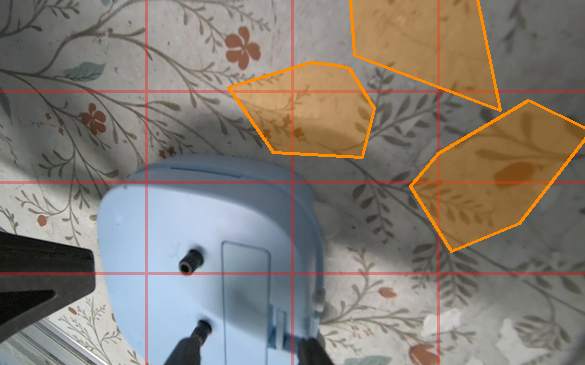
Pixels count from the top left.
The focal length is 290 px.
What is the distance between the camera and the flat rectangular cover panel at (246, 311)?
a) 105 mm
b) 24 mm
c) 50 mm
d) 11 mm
a
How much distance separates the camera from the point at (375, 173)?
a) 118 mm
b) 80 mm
a
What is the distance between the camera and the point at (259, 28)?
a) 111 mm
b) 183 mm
a
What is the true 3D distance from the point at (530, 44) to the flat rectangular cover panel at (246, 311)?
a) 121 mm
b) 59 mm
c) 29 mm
a
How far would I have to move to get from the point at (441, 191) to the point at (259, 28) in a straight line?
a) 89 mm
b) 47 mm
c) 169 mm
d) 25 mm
a
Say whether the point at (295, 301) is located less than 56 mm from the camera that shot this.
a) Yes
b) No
b
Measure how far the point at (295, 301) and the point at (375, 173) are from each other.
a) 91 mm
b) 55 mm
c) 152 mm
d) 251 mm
b
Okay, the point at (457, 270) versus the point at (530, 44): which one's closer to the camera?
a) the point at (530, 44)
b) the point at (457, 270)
a
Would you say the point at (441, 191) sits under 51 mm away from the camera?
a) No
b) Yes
a
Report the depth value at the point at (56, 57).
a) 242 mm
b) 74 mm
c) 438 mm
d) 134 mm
d
